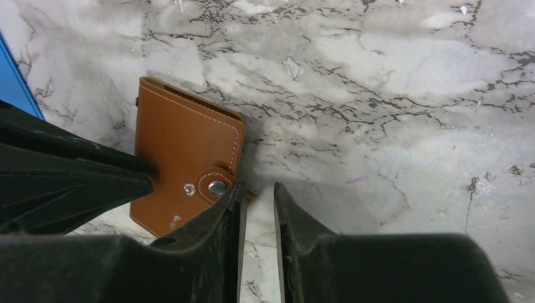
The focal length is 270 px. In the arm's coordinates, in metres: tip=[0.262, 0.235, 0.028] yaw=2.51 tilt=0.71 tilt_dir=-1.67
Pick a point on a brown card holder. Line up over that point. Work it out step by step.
Brown card holder: pixel (190, 132)
Going straight down, the gripper lands at: (270, 178)
Gap right in the image ≈ -0.043 m
Gap up in the image ≈ 0.028 m
Image right, in the arm's axes = (cos(yaw), sin(yaw)) = (cos(2.51), sin(2.51)) = (-0.807, 0.590)
Image up, in the arm's axes = (-sin(yaw), cos(yaw)) = (-0.590, -0.807)
Move = gap right × image right + gap up × image up = -0.043 × (-0.807, 0.590) + 0.028 × (-0.590, -0.807) = (0.018, -0.048) m
Target = tip + move = (0.262, 0.235) + (0.018, -0.048) = (0.280, 0.187) m
Distance to move = √(0.018² + (-0.048)²) = 0.051 m
Lined up to begin with (within 0.02 m)? 0.051 ≥ 0.02, so no
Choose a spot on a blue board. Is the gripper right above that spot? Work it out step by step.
Blue board: pixel (16, 95)
Going straight down, the gripper lands at: (270, 178)
Gap right in the image ≈ -0.234 m
Gap up in the image ≈ 0.046 m
Image right, in the arm's axes = (cos(yaw), sin(yaw)) = (cos(2.51), sin(2.51)) = (-0.807, 0.590)
Image up, in the arm's axes = (-sin(yaw), cos(yaw)) = (-0.590, -0.807)
Move = gap right × image right + gap up × image up = -0.234 × (-0.807, 0.590) + 0.046 × (-0.590, -0.807) = (0.162, -0.175) m
Target = tip + move = (0.262, 0.235) + (0.162, -0.175) = (0.424, 0.060) m
Distance to move = √(0.162² + (-0.175)²) = 0.238 m
Lined up (within 0.02 m)? 0.238 ≥ 0.02, so no
